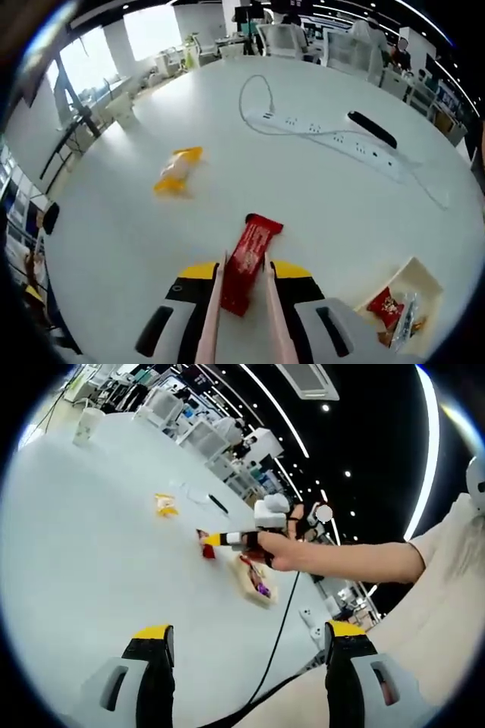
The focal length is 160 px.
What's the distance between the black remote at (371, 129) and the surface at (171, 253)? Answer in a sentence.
The black remote at (371, 129) and the surface at (171, 253) sit about 374mm from each other.

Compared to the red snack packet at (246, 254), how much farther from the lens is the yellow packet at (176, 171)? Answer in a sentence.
The distance from the camera to the yellow packet at (176, 171) minus the distance to the red snack packet at (246, 254) comes out to 48mm.

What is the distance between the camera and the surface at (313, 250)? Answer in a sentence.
The surface at (313, 250) appears at a camera distance of 139mm.

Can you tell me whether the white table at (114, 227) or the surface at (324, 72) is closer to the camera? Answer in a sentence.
Of the white table at (114, 227) and the surface at (324, 72), the lower depth value goes to the white table at (114, 227).

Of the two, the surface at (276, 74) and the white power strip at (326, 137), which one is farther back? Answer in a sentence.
Of the surface at (276, 74) and the white power strip at (326, 137), the one farther from the camera is the surface at (276, 74).

